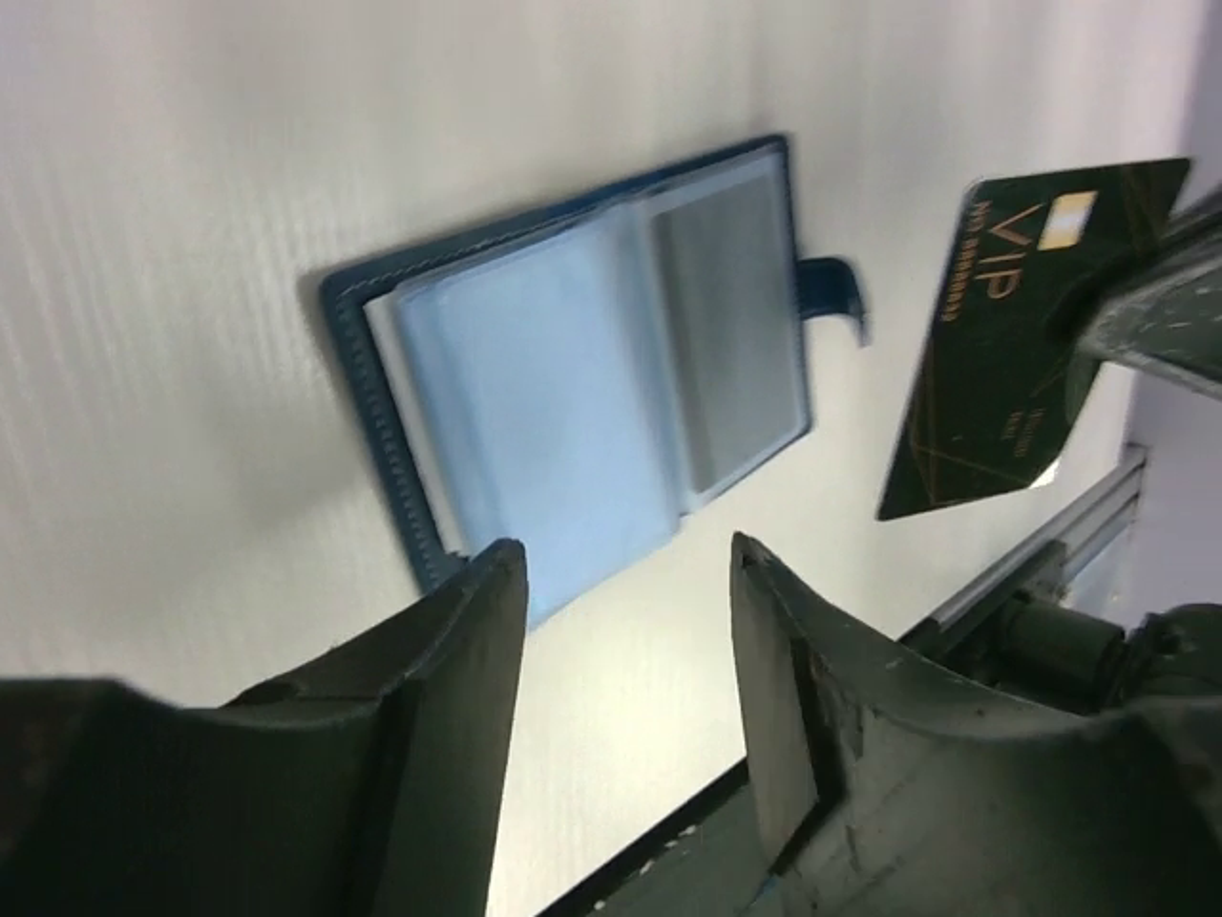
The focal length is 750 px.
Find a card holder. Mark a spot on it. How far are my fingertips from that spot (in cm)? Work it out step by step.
Where the fingertips would meet: pixel (625, 556), depth ≈ 14.9 cm
Card holder: pixel (575, 367), depth ≈ 18.9 cm
Ahead = object depth - fingertip depth = 18.9 - 14.9 = 4.0 cm
Right of the fingertips ≈ -1.2 cm
Down from the fingertips ≈ -4.2 cm
Total distance = √(ahead² + right² + down²) = √(4.0² + (-1.2)² + (-4.2)²) = 5.9 cm
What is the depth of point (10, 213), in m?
0.12
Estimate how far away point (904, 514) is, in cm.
18.9
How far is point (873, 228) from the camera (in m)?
0.28
